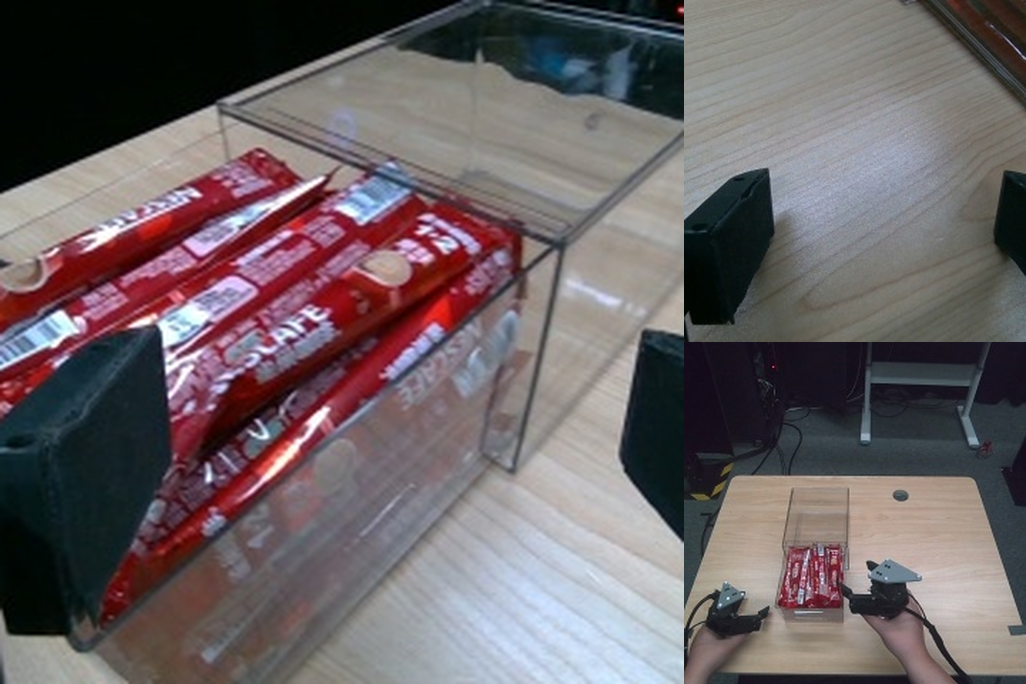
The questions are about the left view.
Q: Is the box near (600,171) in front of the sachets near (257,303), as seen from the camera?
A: No
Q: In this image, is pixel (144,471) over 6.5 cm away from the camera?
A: Yes
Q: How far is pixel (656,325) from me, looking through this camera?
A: 30.1 cm
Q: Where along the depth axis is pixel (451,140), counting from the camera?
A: 38.2 cm
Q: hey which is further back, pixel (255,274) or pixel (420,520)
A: Pixel (420,520)
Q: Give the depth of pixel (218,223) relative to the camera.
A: 21.0 cm
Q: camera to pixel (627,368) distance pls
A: 28.2 cm
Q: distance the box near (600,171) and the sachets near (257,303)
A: 26.4 cm
